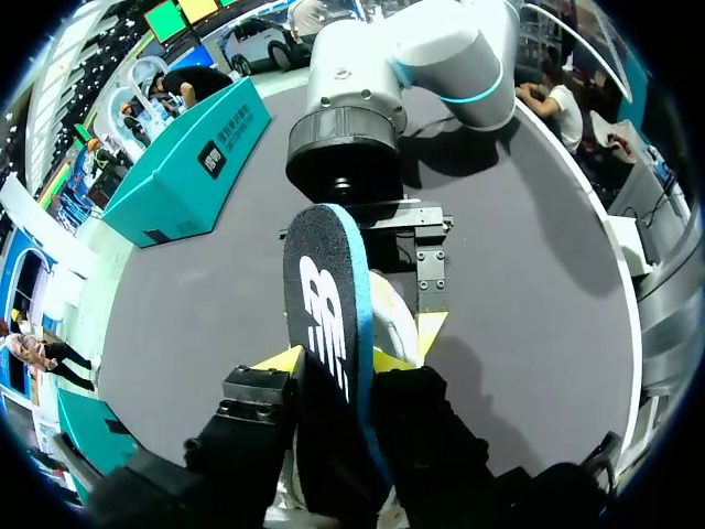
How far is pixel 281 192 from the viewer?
1.079 ft

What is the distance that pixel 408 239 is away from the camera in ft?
0.79

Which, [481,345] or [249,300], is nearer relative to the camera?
[481,345]

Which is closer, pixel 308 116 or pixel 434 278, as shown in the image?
pixel 308 116

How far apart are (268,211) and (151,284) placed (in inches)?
10.95

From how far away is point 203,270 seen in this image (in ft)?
0.98

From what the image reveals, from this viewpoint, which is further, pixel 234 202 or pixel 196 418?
pixel 234 202

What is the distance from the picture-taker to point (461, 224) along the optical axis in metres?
0.23

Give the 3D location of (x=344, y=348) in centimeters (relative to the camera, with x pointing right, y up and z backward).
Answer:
(0.0, -3.1, -8.2)

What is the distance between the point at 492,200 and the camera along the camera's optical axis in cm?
23.6

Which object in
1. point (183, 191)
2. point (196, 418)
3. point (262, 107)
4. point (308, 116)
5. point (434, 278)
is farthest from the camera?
point (262, 107)

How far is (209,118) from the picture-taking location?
0.29m

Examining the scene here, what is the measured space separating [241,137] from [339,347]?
46.7cm

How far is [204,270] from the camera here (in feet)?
0.98

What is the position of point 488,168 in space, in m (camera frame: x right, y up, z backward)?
(0.200, 0.134, -0.261)

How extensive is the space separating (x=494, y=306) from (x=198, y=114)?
2.452ft

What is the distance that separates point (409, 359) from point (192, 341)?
0.28m

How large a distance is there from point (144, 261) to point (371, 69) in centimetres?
53.3

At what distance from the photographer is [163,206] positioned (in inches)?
10.64

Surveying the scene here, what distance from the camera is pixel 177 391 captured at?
216 mm

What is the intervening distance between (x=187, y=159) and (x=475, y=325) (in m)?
0.42

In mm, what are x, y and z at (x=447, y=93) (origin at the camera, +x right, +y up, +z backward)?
(111, 184, -183)

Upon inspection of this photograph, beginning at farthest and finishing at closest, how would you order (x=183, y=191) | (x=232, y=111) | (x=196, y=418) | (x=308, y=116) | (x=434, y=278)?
1. (x=232, y=111)
2. (x=183, y=191)
3. (x=196, y=418)
4. (x=434, y=278)
5. (x=308, y=116)
